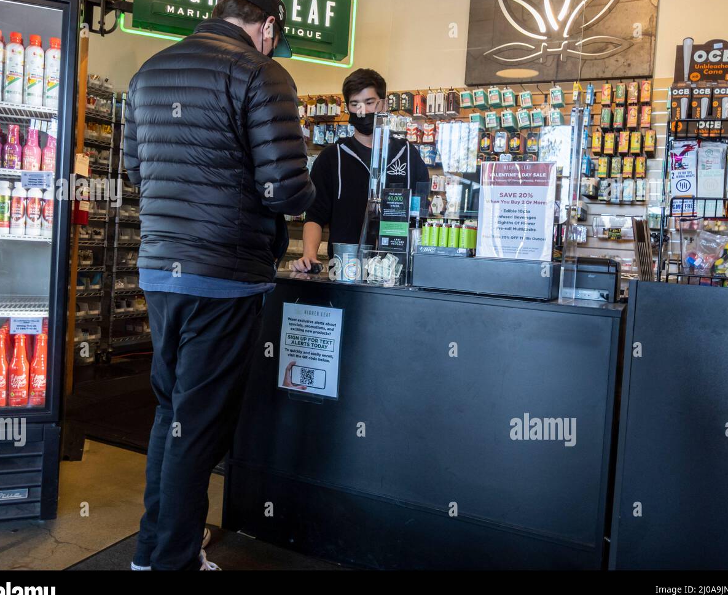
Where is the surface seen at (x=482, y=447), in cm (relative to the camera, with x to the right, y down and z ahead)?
(38, 48, 211)

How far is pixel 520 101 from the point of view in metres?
2.27

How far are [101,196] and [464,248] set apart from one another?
565cm

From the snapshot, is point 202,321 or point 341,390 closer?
point 202,321

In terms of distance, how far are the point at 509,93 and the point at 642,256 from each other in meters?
0.85

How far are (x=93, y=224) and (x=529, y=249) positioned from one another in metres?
5.40

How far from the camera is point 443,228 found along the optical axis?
2.25 m

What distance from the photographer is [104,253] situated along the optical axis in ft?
21.4

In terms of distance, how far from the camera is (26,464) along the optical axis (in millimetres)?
2715

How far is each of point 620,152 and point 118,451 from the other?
4.58 meters

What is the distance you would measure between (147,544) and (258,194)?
1.20 metres

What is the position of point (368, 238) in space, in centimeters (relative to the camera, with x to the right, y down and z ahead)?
(2, -23, 252)

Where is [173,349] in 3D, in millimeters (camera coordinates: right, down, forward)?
(-598, 164, 2072)

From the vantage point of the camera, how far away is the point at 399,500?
7.39 feet

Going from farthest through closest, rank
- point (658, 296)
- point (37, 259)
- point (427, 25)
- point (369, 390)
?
point (427, 25)
point (37, 259)
point (369, 390)
point (658, 296)

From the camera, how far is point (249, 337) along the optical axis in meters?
2.08

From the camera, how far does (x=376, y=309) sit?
230cm

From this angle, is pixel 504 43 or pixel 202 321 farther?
pixel 504 43

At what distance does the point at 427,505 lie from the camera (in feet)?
7.23

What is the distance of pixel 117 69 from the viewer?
7258 millimetres

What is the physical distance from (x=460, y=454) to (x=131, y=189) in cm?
593

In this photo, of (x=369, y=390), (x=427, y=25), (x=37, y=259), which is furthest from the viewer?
(x=427, y=25)

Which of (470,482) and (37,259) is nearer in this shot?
(470,482)
